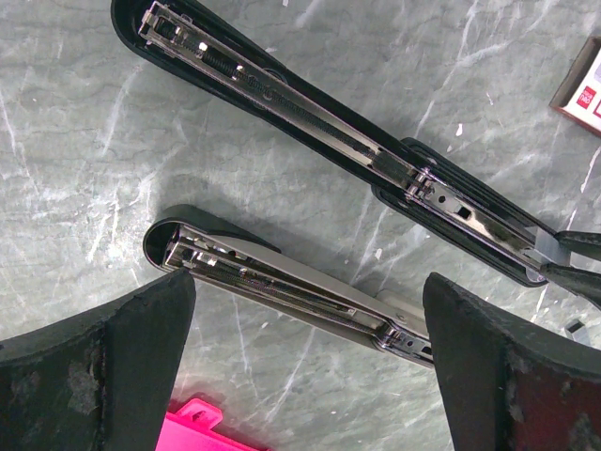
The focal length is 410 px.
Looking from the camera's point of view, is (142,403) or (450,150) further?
(450,150)

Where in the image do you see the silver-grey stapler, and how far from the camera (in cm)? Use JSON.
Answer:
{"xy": [274, 282], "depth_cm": 20.7}

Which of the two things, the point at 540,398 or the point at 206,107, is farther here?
the point at 206,107

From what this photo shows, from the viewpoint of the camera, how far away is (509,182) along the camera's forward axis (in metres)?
0.24

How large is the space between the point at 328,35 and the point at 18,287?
0.19 m

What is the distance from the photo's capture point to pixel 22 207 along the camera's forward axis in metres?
0.19

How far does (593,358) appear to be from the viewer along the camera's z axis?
0.227ft

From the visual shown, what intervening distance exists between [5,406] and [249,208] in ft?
0.50

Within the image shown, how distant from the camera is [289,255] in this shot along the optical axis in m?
0.23

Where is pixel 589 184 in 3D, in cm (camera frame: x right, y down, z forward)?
(18.6, -2.6, 24.9)

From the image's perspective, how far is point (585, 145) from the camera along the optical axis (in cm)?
23.5

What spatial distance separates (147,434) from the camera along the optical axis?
11.3 centimetres

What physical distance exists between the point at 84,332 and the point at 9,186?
0.434ft

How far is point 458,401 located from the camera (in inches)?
4.16

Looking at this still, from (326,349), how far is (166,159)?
0.15 metres

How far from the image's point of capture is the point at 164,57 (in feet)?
0.50

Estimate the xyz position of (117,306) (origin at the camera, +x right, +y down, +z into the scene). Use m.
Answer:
(-0.046, 0.021, 0.105)

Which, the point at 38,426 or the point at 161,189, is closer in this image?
the point at 38,426
